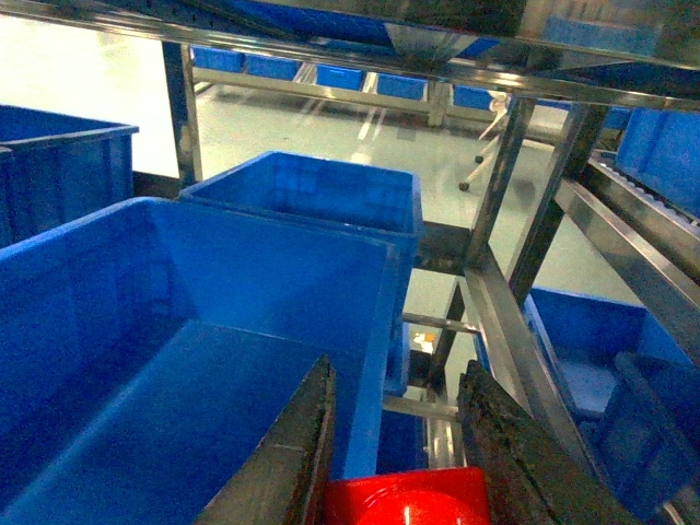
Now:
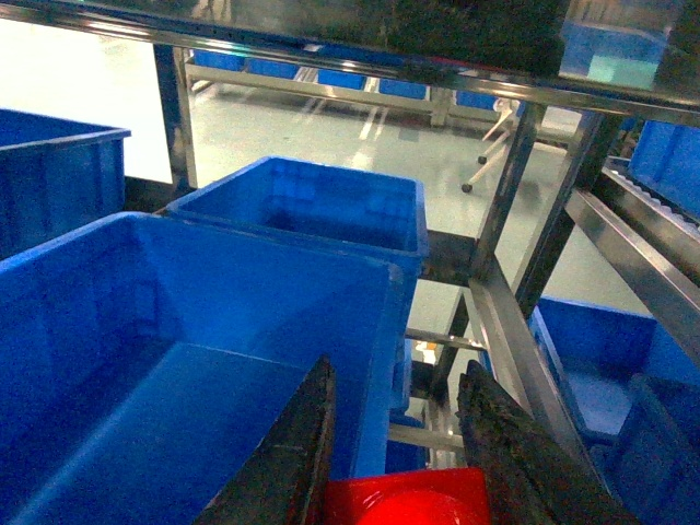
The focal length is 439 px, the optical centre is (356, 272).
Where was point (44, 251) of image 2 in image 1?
[73, 227]
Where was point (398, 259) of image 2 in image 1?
[396, 240]
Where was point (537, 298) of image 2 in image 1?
[530, 285]
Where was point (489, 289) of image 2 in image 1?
[484, 278]
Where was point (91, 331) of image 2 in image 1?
[111, 306]
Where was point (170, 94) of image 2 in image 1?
[177, 91]
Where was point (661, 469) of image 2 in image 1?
[641, 437]
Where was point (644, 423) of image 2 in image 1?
[627, 397]
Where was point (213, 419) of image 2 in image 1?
[225, 386]
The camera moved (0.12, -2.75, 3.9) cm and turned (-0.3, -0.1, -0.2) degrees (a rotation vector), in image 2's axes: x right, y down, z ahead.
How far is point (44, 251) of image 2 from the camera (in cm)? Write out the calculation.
Match in image 1: (73, 227)
Lens distortion: small
Corrected for the turn = (73, 227) rotated by (0.3, 0.1, 0.2) degrees = (74, 224)
Shift in x = 74 − 44 = 30 px
Pixels from centre = 74 − 356 = -282 px
Depth = (focal length × move right − pixels from centre × move ahead) ÷ shift = (439 × 0.12 − (-282) × 3.9) ÷ 30 = (52.68 − (-1099.8)) ÷ 30 = 1152.48 ÷ 30 = 38.4 cm
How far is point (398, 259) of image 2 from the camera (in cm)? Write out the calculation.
Match in image 1: (396, 240)
Lens distortion: small
Corrected for the turn = (396, 240) rotated by (0.3, 0.1, 0.2) degrees = (397, 238)
Shift in y = 238 − 259 = -21 px
Pixels from centre = 238 − 272 = -34 px
Depth = (focal length × move down − pixels from centre × move ahead) ÷ shift = (439 × (-2.75) − (-34) × 3.9) ÷ (-21) = (-1207.25 − (-132.6)) ÷ (-21) = -1074.65 ÷ (-21) = 51.2 cm
